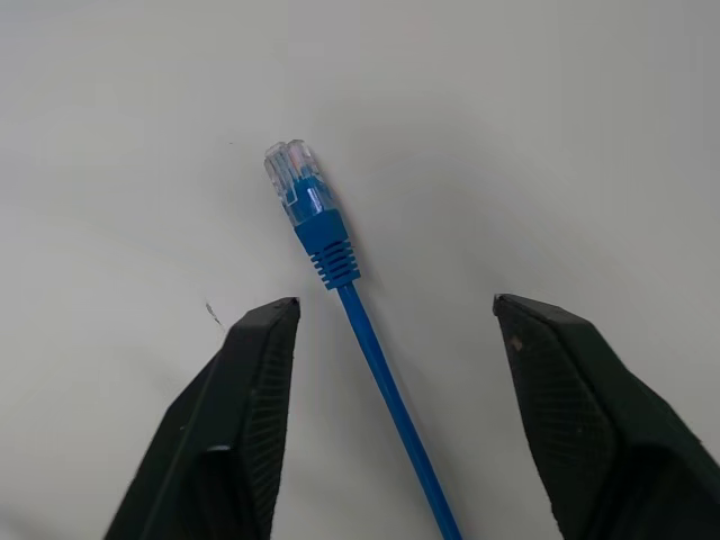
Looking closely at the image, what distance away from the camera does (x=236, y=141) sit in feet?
0.420

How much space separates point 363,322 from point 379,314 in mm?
11

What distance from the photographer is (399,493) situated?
12.1 cm

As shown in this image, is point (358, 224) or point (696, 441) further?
point (358, 224)

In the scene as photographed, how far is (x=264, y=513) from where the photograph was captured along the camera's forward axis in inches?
2.66

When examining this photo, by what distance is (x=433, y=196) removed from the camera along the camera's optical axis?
0.129 meters

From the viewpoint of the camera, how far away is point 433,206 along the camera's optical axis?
0.129 meters

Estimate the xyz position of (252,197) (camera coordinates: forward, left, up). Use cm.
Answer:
(13.0, 3.0, 2.1)

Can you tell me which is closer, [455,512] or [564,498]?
[564,498]

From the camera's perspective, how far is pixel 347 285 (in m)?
0.118

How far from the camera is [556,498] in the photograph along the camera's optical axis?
0.241 feet

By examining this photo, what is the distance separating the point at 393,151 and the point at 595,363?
8.3cm

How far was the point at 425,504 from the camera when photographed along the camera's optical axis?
121 mm

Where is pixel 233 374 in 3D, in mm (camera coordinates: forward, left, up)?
(67, 18, -16)

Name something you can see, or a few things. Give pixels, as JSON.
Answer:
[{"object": "cable", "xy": [336, 264]}]

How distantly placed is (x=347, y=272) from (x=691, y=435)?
0.078m

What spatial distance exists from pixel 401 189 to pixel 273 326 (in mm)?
66
